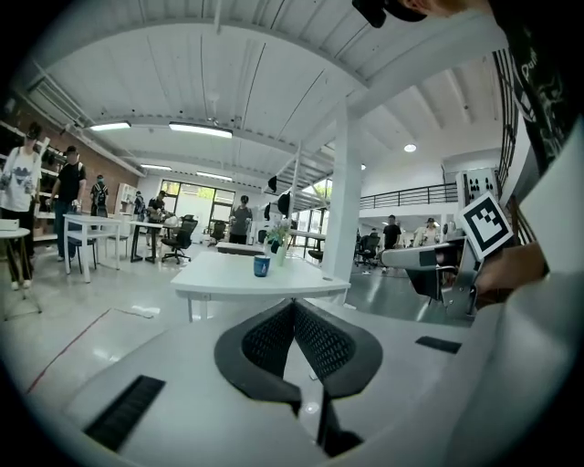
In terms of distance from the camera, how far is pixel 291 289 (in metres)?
0.574

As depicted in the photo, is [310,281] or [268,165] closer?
[310,281]

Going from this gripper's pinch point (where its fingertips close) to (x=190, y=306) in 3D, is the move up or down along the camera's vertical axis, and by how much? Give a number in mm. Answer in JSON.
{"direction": "down", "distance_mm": 241}

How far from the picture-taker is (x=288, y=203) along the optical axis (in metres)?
1.439

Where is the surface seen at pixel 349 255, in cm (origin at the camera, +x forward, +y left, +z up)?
(141.7, -60.7, -25.6)

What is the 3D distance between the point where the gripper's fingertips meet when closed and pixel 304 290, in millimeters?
542

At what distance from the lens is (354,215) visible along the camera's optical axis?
4.689 feet

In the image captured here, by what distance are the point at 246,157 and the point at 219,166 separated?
1.167 meters

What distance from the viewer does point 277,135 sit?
2656 millimetres

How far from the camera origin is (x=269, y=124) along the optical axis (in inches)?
91.17

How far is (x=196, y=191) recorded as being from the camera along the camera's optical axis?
15.339 feet

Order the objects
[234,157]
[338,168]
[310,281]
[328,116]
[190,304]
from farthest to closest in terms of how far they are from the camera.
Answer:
[234,157], [328,116], [338,168], [310,281], [190,304]

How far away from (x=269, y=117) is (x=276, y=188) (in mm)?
1455

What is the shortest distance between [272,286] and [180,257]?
371.7 centimetres

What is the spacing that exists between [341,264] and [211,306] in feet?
5.224

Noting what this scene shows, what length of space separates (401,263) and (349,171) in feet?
4.957

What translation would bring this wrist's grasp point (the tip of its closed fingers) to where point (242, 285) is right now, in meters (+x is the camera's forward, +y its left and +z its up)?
(0.396, 0.207, -0.159)

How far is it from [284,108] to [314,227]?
12.697 ft

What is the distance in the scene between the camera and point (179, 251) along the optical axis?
3.139 metres

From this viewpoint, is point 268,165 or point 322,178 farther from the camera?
point 268,165

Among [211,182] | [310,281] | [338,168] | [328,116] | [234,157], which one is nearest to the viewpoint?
[310,281]

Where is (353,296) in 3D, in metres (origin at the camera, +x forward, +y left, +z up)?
(1.930, -0.945, -1.008)

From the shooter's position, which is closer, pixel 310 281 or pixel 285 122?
pixel 310 281

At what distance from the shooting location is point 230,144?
3.086m

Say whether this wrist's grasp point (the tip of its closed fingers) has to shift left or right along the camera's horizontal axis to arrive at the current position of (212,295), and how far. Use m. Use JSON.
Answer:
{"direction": "left", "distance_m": 0.314}

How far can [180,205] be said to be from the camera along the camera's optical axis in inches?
177.07

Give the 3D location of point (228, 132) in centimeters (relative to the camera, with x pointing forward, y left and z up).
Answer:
(204.9, 115.9, 180.4)
